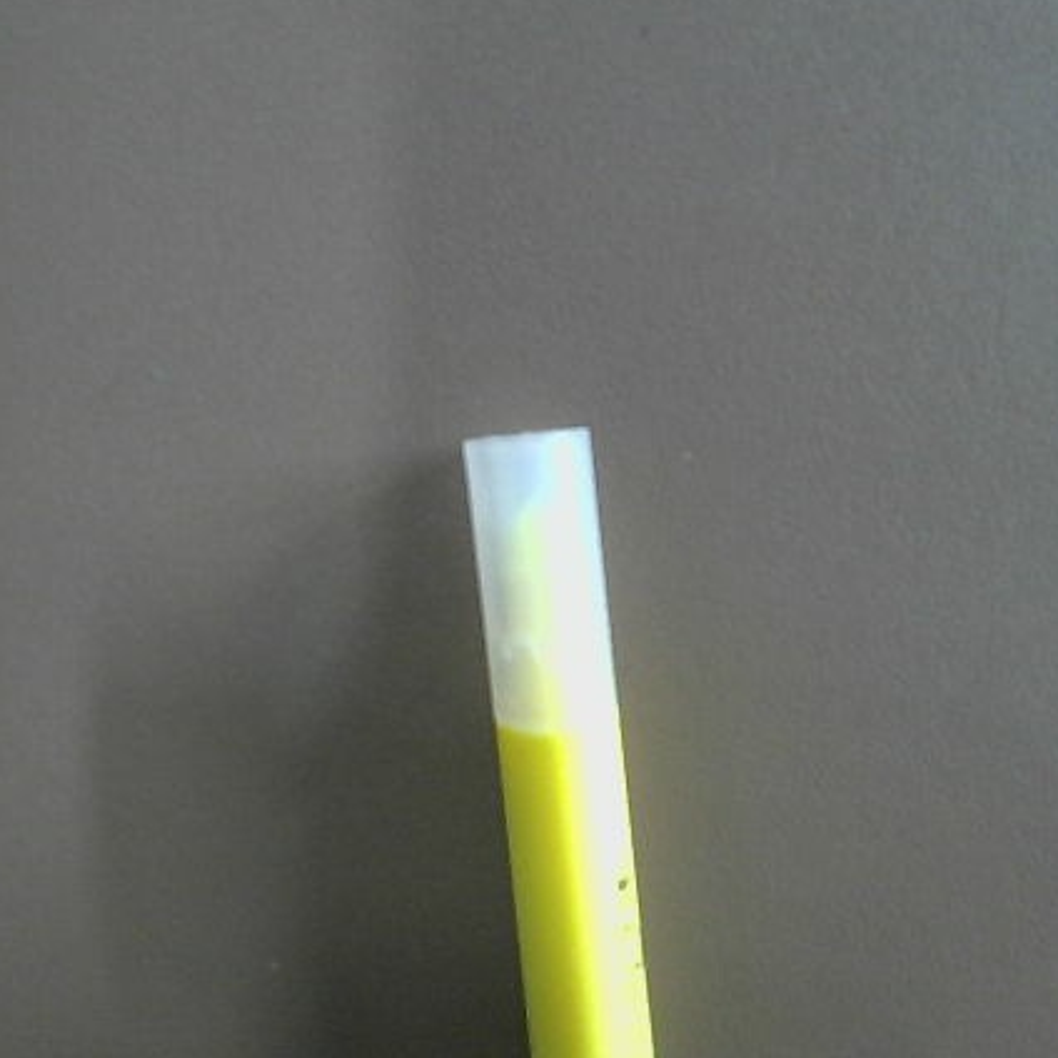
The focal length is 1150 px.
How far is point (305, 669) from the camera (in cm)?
15.2
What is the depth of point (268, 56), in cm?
14.6
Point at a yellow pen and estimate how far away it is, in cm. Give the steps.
Position in the image: (532, 485)
Endpoints: (503, 776), (622, 764)
Apparent span = sqrt((622 - 503)^2 + (776 - 764)^2) = 120 px
Real span ≈ 1.5 cm
Depth = focal length * real span / apparent span = 1150 * 1.5 / 120 = 14.4 cm
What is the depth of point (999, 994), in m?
0.156
